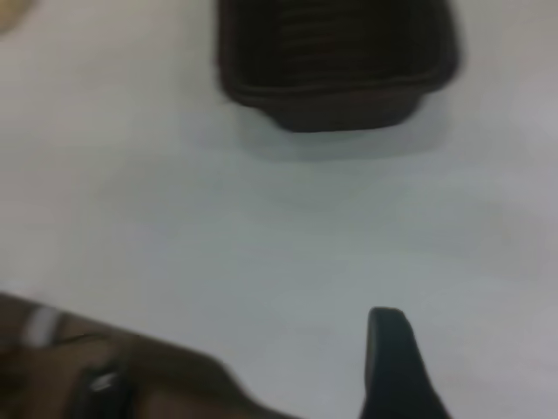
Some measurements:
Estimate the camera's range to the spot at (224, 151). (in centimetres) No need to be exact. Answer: Around 51 cm
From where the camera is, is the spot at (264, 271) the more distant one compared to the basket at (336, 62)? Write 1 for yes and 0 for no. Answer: 0
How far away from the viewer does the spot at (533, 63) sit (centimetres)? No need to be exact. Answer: Around 52 cm
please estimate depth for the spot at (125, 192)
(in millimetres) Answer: Around 508 mm
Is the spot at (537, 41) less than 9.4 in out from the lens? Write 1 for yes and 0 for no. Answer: 0
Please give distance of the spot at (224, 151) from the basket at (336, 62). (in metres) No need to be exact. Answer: Around 0.14 m
